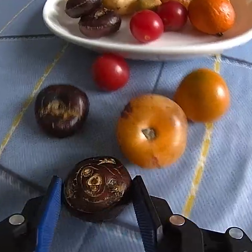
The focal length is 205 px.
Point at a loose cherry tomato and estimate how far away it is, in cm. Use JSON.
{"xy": [110, 72], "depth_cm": 14.9}
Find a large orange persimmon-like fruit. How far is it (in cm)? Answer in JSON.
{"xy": [151, 131], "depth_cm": 11.0}
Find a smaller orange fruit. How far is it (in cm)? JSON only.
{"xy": [202, 95], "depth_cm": 11.3}
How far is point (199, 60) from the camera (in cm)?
16.4
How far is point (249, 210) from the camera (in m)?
0.099
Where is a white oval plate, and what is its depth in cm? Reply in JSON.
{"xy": [163, 49], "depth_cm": 12.8}
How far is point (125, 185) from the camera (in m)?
0.112
